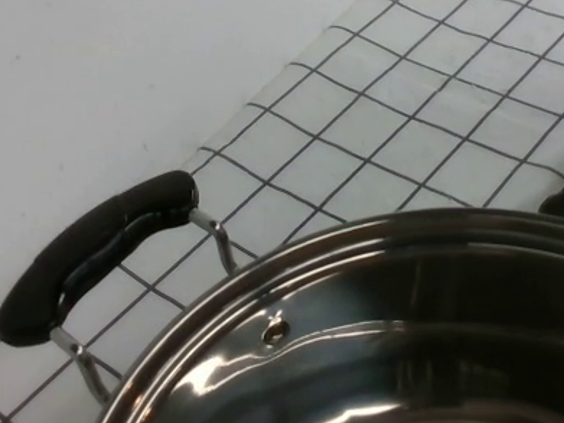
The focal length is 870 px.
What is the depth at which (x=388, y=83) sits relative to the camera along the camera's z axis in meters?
0.602

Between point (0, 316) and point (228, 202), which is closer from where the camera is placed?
point (0, 316)

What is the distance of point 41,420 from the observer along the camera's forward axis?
44.6cm

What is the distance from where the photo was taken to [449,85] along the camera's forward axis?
59.3 cm

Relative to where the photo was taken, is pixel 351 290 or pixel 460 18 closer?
pixel 351 290

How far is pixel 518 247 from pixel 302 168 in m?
0.251

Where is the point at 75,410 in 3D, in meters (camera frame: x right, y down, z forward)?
(-0.102, 0.099, 0.446)

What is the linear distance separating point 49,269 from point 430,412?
0.535 ft

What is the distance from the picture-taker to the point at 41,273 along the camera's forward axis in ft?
1.016

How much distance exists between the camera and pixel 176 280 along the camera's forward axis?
1.727 feet

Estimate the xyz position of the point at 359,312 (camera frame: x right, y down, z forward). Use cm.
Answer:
(3.1, 4.0, 34.1)

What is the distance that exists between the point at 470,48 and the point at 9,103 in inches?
12.78

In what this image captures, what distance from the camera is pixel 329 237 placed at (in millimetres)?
335

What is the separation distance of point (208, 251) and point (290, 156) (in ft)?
0.269

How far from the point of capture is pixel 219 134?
0.590 m

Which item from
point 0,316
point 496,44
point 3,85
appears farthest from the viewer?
point 496,44

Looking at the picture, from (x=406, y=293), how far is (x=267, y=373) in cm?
6.2

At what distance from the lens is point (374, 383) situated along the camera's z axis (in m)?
0.355

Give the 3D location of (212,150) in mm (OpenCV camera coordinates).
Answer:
(-46, -40, 583)

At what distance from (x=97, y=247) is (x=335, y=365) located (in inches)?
4.10

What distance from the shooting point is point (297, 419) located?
0.352m

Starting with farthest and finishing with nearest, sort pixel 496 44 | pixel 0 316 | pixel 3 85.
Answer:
pixel 496 44, pixel 3 85, pixel 0 316

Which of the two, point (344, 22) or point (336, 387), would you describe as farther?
point (344, 22)
